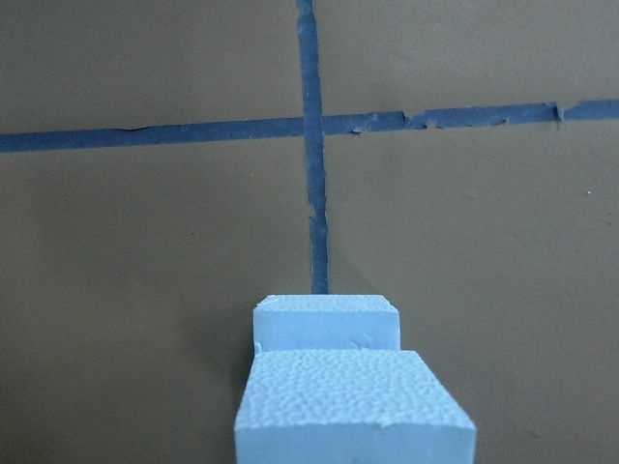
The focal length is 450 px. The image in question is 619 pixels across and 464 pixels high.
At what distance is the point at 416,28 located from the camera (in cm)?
23.4

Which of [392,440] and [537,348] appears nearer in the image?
[392,440]

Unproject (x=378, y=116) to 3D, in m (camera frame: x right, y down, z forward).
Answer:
(0.036, -0.062, 0.234)

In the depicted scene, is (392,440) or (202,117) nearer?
(392,440)

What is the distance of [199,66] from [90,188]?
0.284ft

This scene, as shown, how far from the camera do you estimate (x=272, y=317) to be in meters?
0.181

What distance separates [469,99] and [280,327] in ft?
0.500

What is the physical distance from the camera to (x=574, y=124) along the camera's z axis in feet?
0.760

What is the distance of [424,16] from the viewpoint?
9.19 inches

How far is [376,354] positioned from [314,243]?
0.279 ft

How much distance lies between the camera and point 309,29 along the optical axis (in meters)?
0.235

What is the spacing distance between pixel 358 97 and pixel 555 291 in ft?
0.471

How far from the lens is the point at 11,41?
239mm

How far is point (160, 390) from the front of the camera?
238 mm

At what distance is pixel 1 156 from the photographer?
9.45 inches

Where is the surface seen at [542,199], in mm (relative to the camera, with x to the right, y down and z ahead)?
(120, -18, 232)

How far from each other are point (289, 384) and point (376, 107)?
153 millimetres

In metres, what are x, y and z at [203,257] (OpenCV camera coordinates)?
(-0.056, 0.012, 0.237)

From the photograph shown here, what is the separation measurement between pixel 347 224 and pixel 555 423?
150 millimetres

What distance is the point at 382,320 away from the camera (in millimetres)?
181

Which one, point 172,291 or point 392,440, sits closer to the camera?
point 392,440
